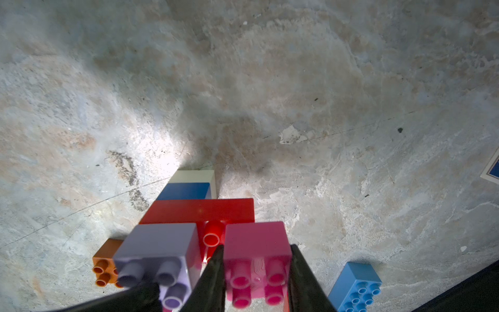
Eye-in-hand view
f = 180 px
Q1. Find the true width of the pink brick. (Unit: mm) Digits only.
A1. 29

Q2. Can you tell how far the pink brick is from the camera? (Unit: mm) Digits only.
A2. 79

